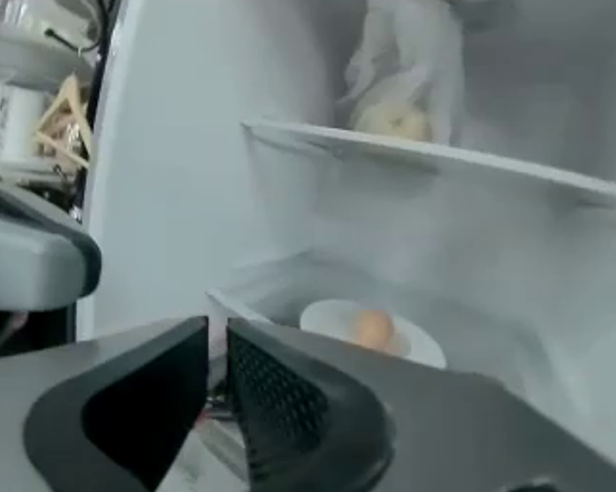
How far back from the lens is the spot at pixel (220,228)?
roughly 32 centimeters
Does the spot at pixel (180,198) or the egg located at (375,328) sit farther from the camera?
the egg located at (375,328)
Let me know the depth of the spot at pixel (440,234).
roughly 48 centimeters
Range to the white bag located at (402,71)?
roughly 30 centimeters
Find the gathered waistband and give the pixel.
gathered waistband not found
